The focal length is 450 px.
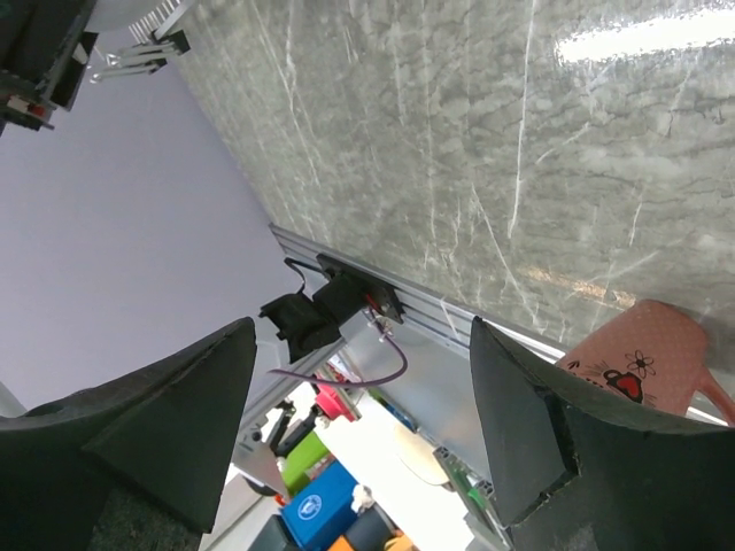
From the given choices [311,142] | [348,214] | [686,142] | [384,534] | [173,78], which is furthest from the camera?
[384,534]

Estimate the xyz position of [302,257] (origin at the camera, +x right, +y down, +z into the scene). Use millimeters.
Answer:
(-135, -29, 834)

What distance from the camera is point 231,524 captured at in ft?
10.536

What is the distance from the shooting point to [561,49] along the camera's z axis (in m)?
0.214

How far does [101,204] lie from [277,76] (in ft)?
1.424

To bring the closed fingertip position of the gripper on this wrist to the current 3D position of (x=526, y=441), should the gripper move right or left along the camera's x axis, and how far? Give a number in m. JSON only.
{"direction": "right", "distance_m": 0.035}

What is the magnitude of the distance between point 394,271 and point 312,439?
270.8 centimetres

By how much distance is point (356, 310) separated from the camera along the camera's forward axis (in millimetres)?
659

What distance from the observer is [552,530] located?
0.078 m

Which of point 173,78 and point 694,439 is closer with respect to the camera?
point 694,439

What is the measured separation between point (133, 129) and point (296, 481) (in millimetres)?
2771

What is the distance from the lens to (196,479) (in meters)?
0.102

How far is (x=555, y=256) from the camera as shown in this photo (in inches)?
12.21

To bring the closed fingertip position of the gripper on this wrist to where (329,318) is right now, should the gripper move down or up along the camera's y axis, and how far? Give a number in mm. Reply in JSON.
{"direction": "down", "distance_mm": 45}

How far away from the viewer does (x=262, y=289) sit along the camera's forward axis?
0.913m

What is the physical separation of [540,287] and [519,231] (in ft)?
0.173

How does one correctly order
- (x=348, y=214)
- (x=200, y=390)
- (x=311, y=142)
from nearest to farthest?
(x=200, y=390), (x=311, y=142), (x=348, y=214)

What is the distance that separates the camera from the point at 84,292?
2.406 ft

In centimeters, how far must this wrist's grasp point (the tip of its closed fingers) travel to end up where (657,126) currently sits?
16.7

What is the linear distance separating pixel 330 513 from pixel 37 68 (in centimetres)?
290.2

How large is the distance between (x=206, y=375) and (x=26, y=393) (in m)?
0.833

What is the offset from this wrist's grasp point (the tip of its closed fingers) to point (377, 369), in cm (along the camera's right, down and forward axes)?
(0.9, 18.5, 80.9)

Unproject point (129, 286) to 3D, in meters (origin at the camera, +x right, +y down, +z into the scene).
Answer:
(-0.424, 0.023, 0.770)

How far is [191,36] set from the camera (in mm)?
573

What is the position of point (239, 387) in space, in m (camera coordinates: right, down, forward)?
(-0.040, 0.034, 0.132)

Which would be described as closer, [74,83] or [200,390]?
[200,390]

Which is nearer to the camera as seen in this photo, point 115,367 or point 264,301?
point 115,367
